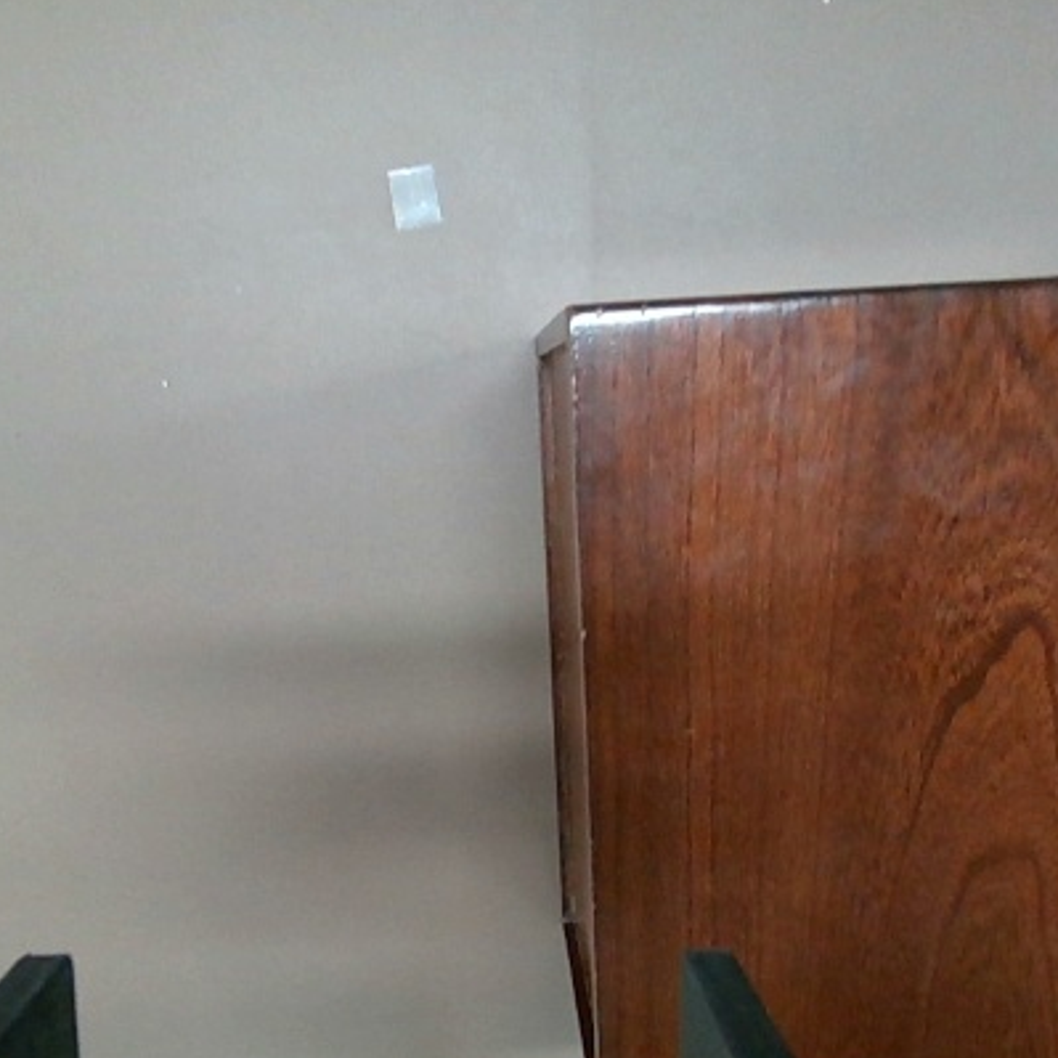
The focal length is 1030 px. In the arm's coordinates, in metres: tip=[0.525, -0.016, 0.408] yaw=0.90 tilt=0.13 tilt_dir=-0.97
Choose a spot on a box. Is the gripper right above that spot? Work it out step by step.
Box: at (910, 741)
Where the gripper would land: (452, 546)
Offset right in the image: about 0.170 m
Offset up in the image: about -0.037 m
Image right, in the arm's axes = (cos(yaw), sin(yaw)) = (cos(0.90), sin(0.90)) = (0.622, 0.783)
Image up, in the arm's axes = (-sin(yaw), cos(yaw)) = (-0.783, 0.622)
Move = offset right * image right + offset up * image up = 0.170 * (0.622, 0.783) + (-0.037) * (-0.783, 0.622) = (0.135, 0.110) m
Target = tip + move = (0.525, -0.016) + (0.135, 0.110) = (0.660, 0.094) m
Distance to move = sqrt(0.135^2 + 0.110^2) = 0.174 m
Lined up (within 0.02 m)? 0.174 >= 0.02, so no
